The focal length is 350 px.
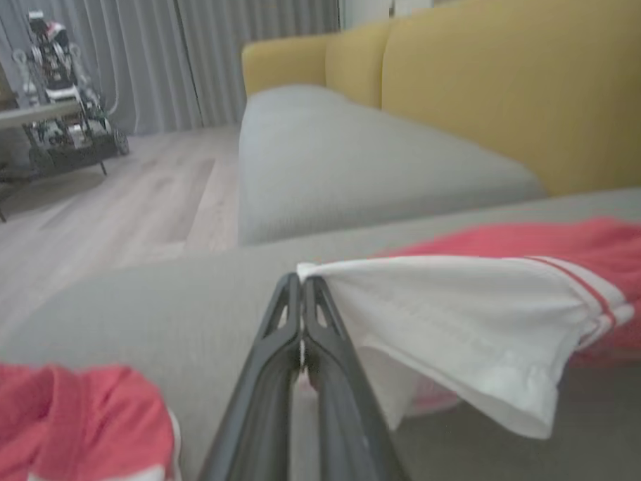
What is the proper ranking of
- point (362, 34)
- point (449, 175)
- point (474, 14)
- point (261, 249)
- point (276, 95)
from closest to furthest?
point (261, 249) < point (449, 175) < point (474, 14) < point (362, 34) < point (276, 95)

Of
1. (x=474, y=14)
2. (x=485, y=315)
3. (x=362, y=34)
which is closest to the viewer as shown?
(x=485, y=315)

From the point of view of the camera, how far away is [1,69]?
2.39m

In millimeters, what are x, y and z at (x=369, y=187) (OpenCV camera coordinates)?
(83, -90, 599)

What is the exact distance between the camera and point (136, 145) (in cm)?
293.1

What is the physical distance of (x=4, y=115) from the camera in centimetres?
155.8

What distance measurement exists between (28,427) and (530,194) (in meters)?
0.72

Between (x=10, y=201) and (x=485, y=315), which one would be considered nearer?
(x=485, y=315)

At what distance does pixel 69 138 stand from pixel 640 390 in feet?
10.07

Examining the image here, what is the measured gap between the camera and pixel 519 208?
0.43m

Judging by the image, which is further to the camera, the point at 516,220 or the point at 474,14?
the point at 474,14

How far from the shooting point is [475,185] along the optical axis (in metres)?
0.60

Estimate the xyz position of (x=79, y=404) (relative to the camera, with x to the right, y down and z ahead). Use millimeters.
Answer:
(-126, 86, 166)

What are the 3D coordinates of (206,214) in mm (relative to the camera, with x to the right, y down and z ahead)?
(-484, -111, 1443)

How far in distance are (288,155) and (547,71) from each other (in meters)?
0.52

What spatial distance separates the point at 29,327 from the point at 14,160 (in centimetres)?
329.2

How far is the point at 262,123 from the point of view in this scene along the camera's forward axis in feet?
3.87

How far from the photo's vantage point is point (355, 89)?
1841 mm

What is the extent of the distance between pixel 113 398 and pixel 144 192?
1822 mm

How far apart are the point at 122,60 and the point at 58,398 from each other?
3.86 meters

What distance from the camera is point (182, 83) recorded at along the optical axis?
3.30m

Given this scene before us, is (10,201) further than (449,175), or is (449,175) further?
(10,201)

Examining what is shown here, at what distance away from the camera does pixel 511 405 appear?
11.1 cm
